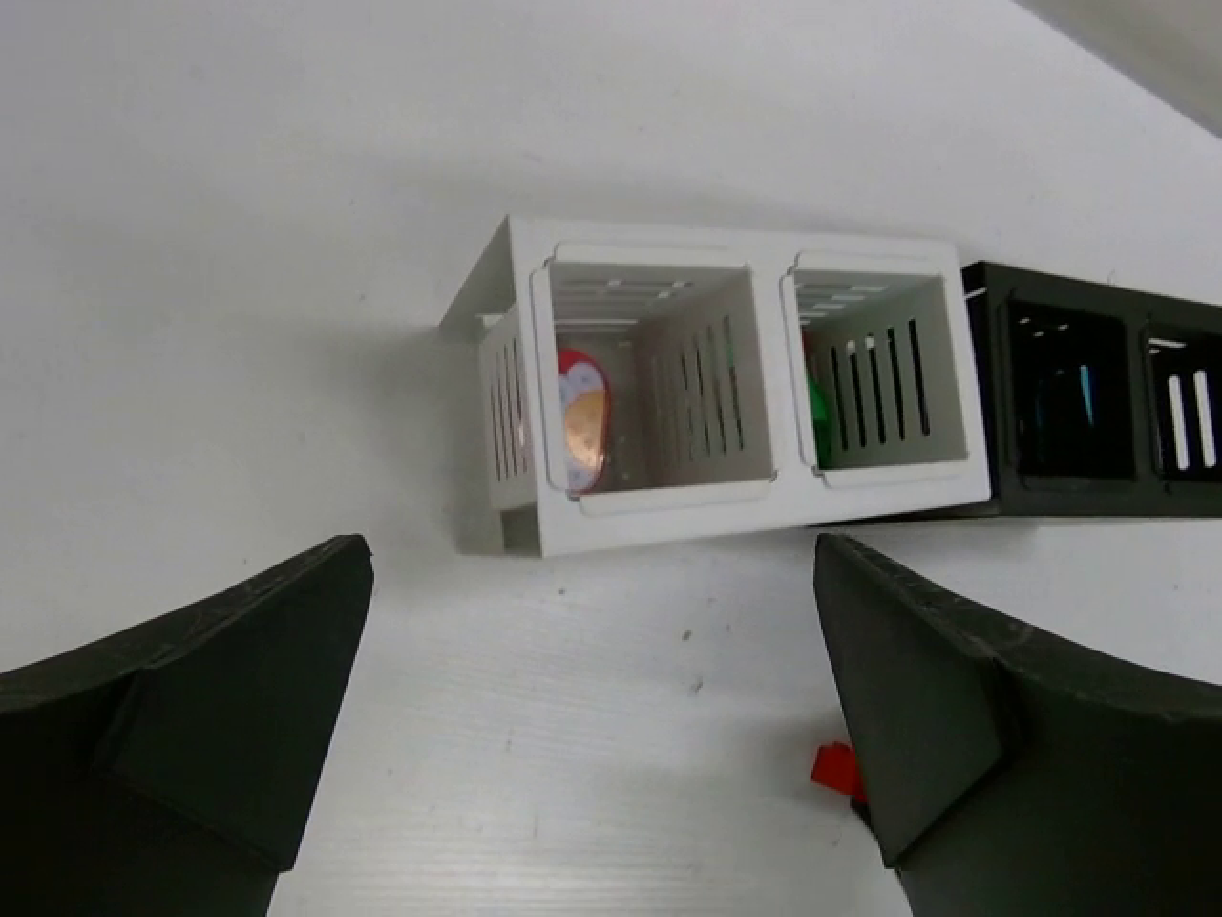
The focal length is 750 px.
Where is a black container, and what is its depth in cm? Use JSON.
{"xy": [1100, 377], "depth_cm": 34.7}
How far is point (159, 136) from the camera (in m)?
0.311
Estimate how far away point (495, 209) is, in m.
0.366
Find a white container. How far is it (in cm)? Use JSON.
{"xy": [694, 316], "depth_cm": 29.9}
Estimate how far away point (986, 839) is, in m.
0.081
